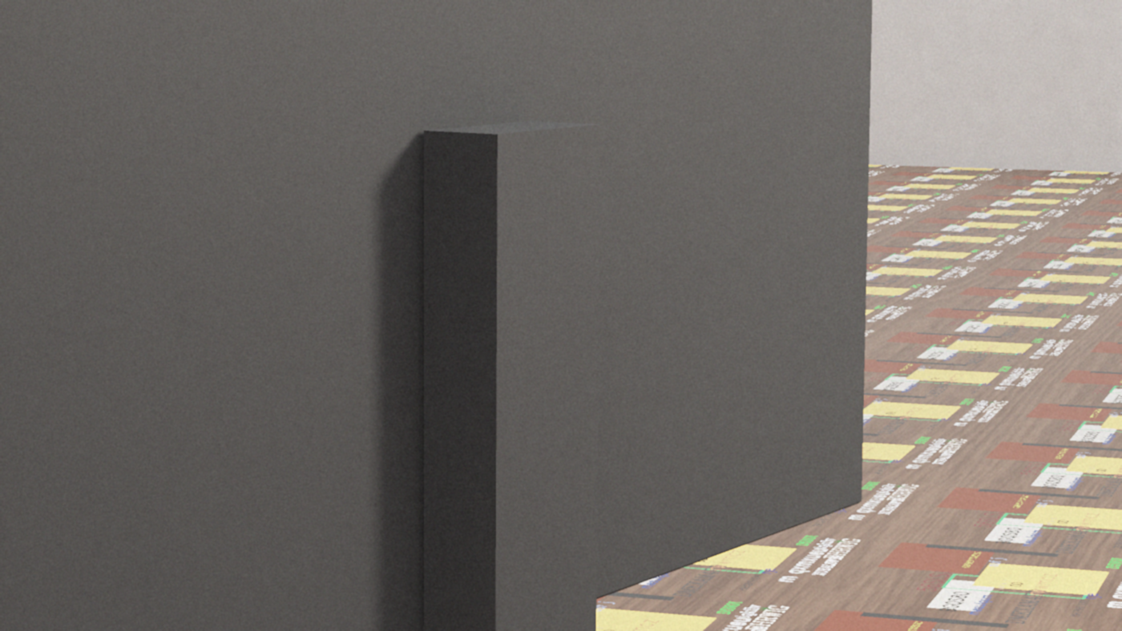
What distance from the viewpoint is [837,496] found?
1.04 metres

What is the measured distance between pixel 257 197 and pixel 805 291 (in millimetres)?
318

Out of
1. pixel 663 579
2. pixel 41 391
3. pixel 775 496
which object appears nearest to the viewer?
pixel 41 391

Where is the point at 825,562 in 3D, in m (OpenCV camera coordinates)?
(0.143, 0.134, 1.528)

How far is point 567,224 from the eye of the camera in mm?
818

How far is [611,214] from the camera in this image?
89.1 cm

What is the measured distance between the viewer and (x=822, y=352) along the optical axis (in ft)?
3.36

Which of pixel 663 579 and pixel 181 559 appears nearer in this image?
pixel 181 559

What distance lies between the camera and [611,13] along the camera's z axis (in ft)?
2.89

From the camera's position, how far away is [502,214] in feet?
2.59

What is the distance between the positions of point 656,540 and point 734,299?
0.09 m

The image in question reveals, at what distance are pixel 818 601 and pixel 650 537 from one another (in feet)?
1.72

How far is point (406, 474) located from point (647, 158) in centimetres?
15.7

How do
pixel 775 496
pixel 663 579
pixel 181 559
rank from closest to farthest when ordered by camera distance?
1. pixel 181 559
2. pixel 775 496
3. pixel 663 579

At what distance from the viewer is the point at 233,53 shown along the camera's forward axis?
0.72 meters

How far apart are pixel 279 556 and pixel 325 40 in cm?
14.0

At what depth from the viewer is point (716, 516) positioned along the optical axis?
0.96 metres

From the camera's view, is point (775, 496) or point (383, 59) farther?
point (775, 496)

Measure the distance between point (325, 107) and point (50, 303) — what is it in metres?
0.12

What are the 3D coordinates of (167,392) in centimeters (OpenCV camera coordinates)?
(-10.0, 2.0, 71.3)

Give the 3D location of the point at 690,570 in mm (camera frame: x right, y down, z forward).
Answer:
(69, 137, 1507)

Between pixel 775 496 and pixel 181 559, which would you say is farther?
pixel 775 496

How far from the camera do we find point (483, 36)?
82.2cm
